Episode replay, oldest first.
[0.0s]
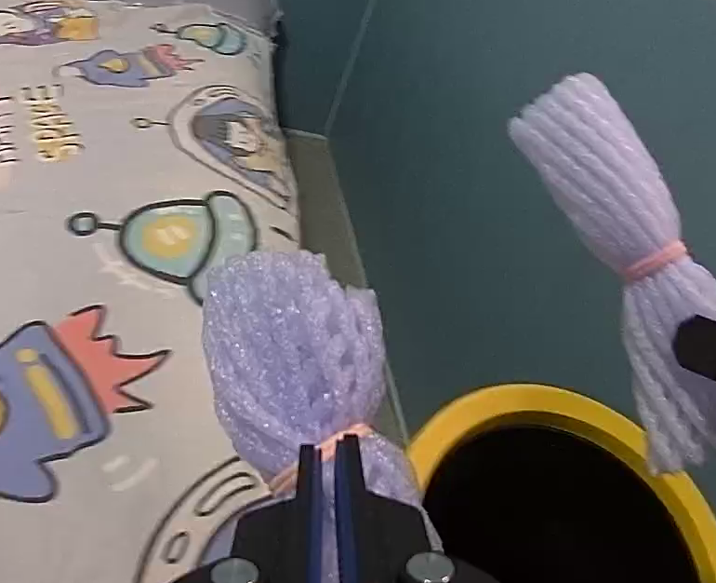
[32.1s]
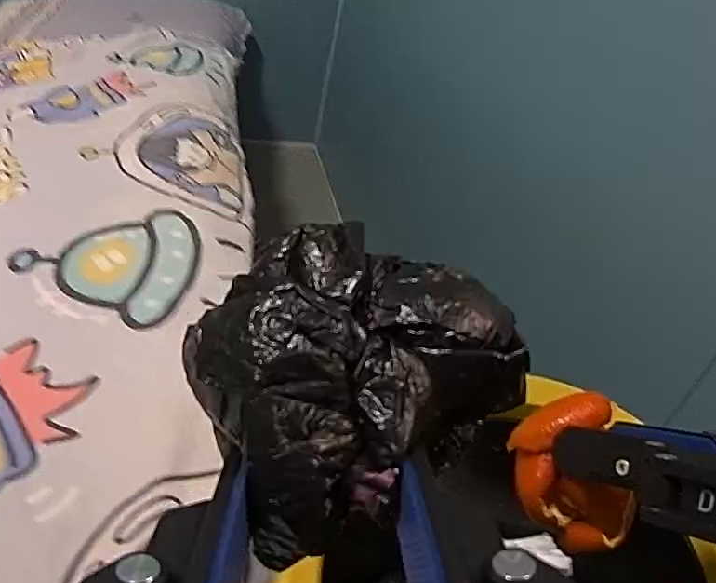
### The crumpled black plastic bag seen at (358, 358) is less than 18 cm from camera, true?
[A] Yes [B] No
A

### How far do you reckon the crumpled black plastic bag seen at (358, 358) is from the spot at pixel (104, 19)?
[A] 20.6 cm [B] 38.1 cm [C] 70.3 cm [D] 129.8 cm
D

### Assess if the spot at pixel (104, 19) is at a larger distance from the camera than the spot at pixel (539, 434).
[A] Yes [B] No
A

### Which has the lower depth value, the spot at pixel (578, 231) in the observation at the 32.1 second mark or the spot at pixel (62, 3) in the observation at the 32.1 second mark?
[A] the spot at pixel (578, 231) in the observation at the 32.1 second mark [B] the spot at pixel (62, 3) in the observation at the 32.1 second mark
A

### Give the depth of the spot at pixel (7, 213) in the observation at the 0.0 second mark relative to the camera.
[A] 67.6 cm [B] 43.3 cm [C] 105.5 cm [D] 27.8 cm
B

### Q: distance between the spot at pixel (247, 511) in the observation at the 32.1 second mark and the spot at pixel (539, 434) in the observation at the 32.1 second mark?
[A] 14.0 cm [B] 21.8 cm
A

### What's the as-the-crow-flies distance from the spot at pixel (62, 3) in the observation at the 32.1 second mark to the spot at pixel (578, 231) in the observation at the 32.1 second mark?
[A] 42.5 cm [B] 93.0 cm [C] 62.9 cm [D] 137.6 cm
D

